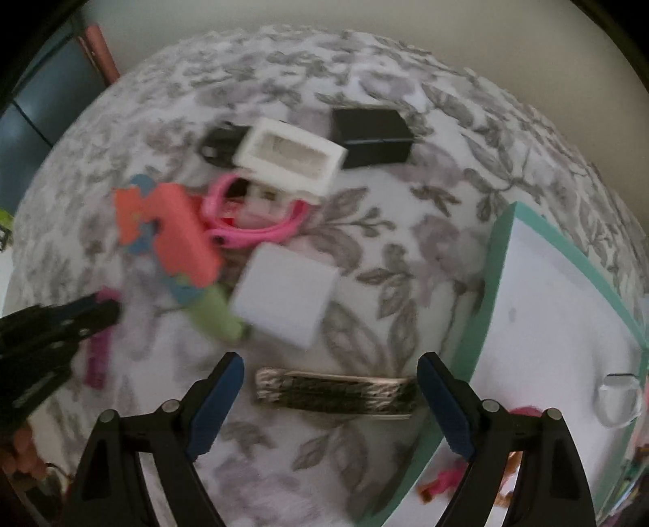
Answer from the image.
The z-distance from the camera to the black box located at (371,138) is 0.136 metres.
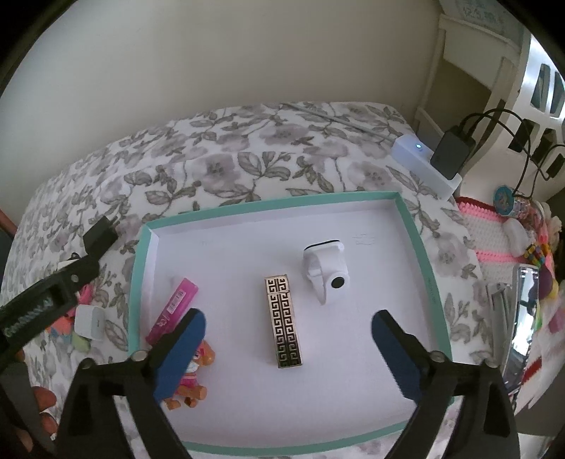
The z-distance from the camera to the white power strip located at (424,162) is 0.242 metres.
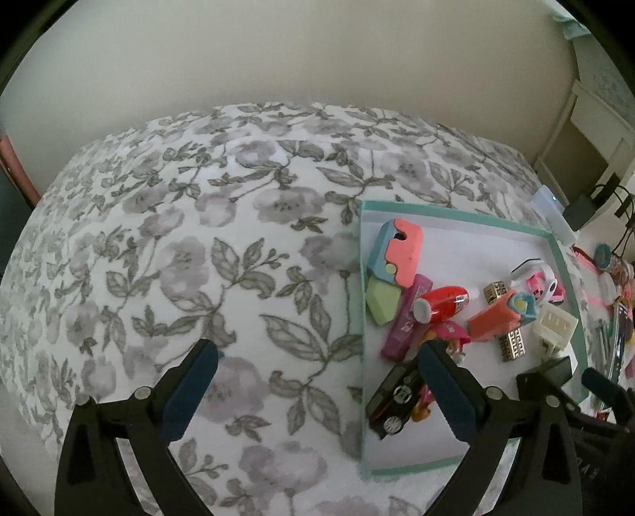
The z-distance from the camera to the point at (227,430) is 0.152 metres.
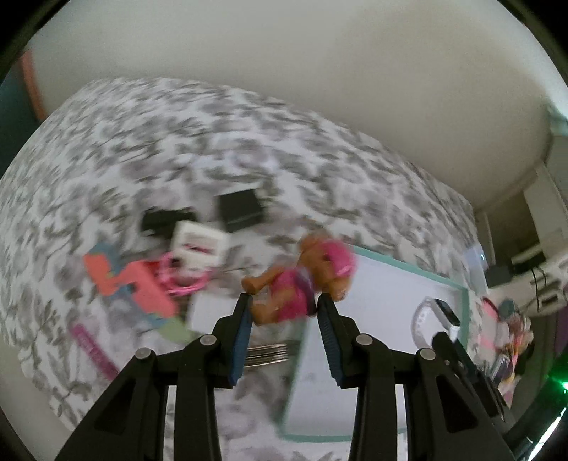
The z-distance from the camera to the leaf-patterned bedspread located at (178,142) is 0.297 metres.
